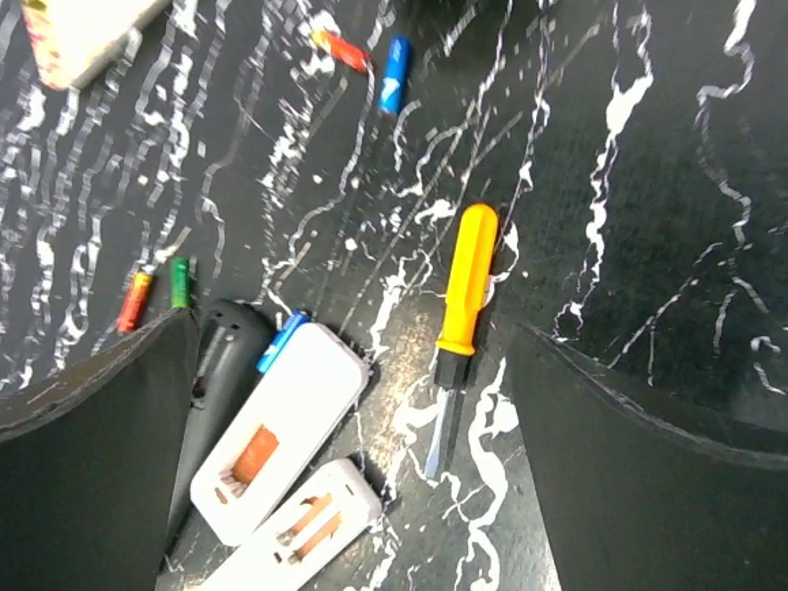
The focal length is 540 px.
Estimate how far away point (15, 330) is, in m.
0.45
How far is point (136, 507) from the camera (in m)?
0.10
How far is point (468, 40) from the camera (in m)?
0.29
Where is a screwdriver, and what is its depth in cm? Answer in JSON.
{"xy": [478, 229], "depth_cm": 25.9}
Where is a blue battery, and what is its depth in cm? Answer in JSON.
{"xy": [399, 49], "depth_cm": 30.0}
